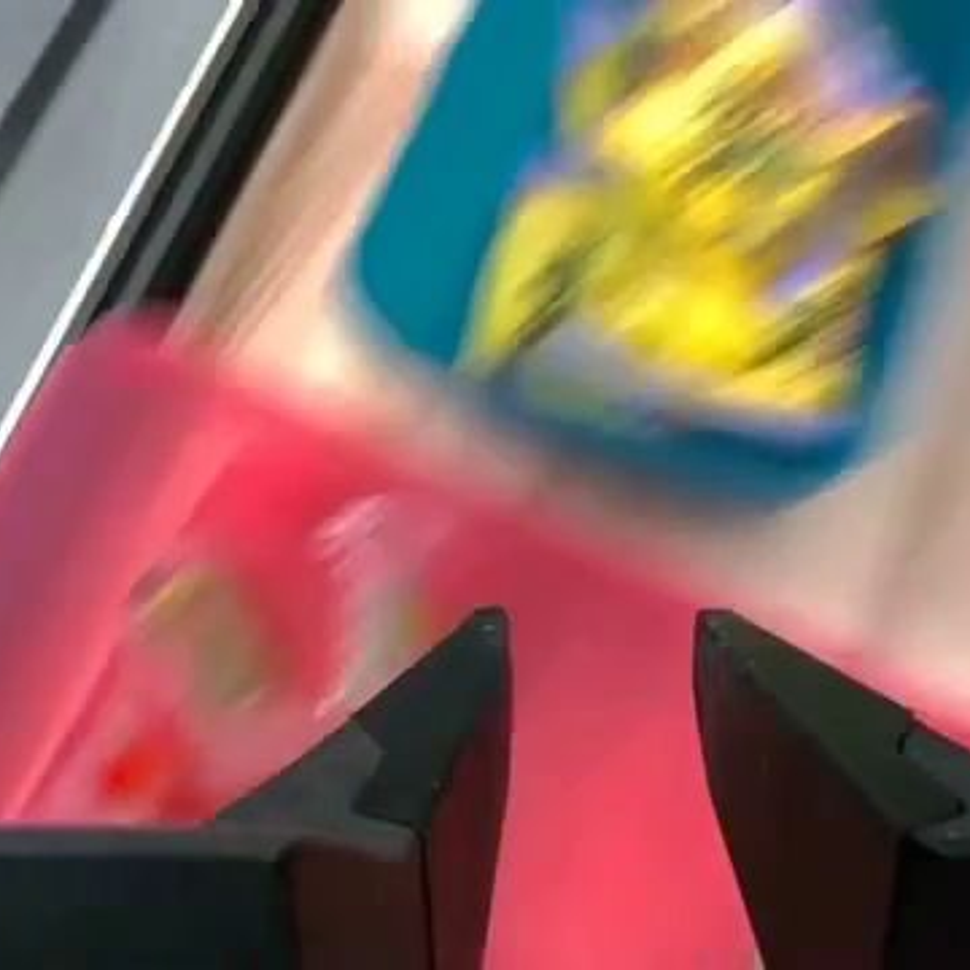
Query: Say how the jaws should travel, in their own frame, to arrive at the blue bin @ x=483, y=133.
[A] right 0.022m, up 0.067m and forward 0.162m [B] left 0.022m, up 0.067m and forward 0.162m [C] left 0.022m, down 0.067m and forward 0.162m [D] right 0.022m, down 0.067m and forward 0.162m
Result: B
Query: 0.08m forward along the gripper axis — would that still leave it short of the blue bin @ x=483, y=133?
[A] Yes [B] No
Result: A
